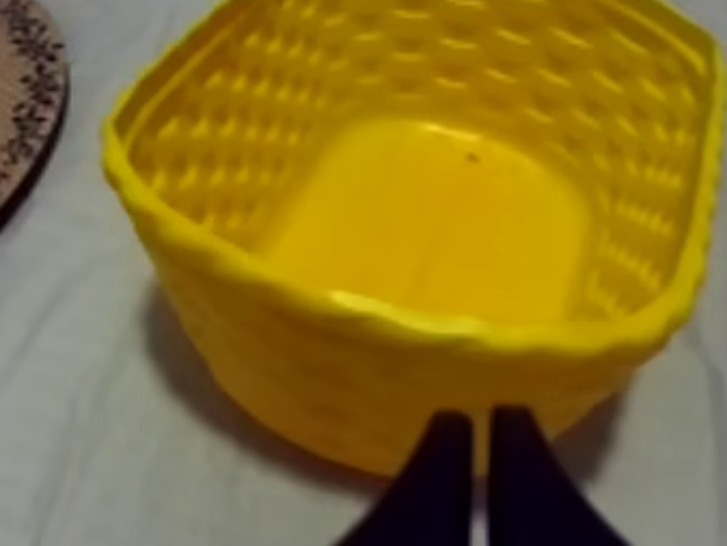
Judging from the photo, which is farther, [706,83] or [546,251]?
[546,251]

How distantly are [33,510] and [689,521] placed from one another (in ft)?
0.777

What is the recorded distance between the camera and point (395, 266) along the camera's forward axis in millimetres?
354

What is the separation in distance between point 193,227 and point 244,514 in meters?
0.112

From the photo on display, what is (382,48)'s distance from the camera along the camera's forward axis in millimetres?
386

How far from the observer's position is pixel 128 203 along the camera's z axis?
223 mm

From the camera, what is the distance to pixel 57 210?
0.360 m

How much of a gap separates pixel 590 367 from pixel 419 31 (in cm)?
22.3

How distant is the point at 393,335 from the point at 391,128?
221 millimetres

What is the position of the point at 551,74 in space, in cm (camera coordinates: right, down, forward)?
(8.6, -9.3, 37.7)

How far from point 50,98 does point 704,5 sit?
451mm

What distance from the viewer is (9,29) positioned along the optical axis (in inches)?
16.97

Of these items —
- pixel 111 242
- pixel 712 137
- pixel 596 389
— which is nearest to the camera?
pixel 596 389

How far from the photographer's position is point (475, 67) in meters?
0.389

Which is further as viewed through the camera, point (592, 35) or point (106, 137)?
point (592, 35)

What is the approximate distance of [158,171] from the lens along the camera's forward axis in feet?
0.904

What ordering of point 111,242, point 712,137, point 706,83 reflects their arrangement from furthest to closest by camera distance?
point 111,242
point 706,83
point 712,137

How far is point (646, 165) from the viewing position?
0.345 metres

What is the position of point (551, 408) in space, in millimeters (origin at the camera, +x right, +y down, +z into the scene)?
(52, 38, 227)

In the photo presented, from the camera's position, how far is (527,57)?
37.7cm

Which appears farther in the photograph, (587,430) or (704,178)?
(587,430)

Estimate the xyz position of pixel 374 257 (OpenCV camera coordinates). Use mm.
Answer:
(5, -6, 355)

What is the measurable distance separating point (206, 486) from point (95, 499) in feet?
0.130
